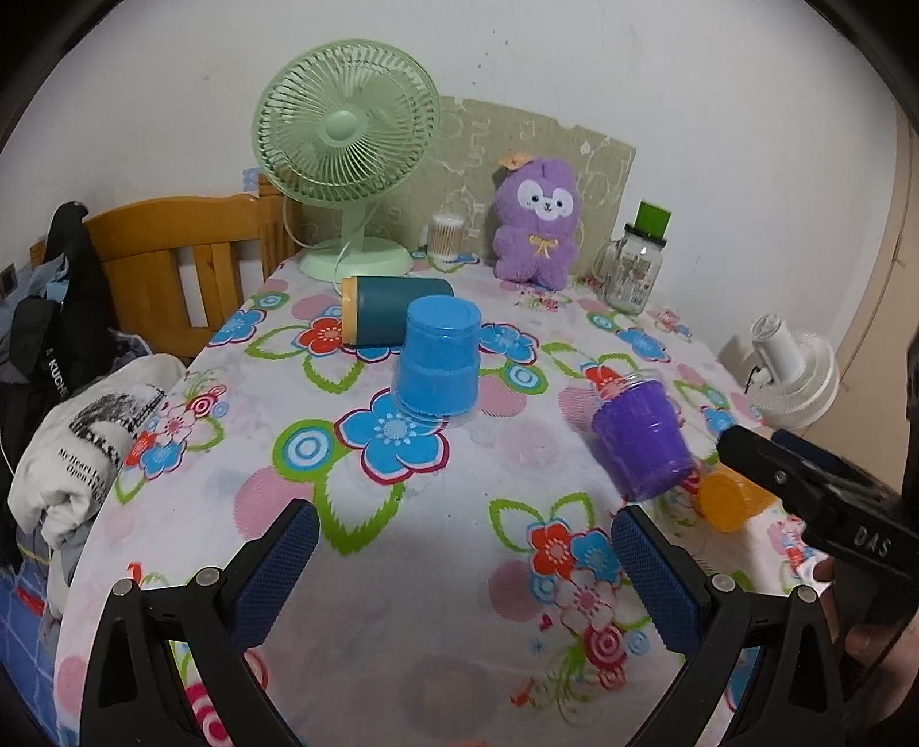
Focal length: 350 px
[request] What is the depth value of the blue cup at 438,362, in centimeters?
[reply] Around 24.5 centimeters.
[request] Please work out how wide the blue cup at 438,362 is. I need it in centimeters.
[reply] The blue cup at 438,362: about 6.0 centimeters.
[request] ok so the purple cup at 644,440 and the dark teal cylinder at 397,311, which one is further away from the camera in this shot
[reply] The farther one is the dark teal cylinder.
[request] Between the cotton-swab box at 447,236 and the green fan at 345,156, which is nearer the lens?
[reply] The green fan is closer to the camera.
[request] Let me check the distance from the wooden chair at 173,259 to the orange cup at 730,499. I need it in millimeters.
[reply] Looks like 931 millimeters.
